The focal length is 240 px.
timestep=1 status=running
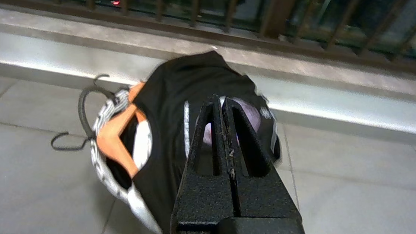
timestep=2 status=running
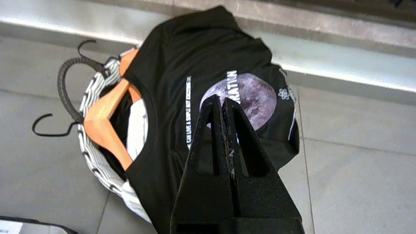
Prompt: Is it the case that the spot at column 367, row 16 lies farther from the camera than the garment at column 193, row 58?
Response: yes

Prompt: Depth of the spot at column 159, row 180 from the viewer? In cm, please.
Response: 37.5

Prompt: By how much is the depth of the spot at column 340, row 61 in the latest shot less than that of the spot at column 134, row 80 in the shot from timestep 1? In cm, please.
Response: 13.4

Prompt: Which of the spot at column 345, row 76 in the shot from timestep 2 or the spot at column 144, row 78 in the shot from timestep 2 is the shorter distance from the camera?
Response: spot at column 144, row 78 in the shot from timestep 2

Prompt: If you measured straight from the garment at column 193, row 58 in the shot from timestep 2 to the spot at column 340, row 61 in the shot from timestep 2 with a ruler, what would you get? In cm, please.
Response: 61.9

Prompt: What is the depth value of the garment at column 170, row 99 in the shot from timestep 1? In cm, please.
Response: 55.2

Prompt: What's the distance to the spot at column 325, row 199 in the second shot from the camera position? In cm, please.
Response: 74.7

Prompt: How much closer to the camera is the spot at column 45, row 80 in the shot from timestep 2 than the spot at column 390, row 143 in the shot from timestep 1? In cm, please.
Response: 23.7

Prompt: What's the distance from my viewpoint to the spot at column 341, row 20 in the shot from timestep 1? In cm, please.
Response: 80.0

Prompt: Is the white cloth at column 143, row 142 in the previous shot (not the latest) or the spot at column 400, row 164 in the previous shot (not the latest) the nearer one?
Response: white cloth at column 143, row 142 in the previous shot (not the latest)

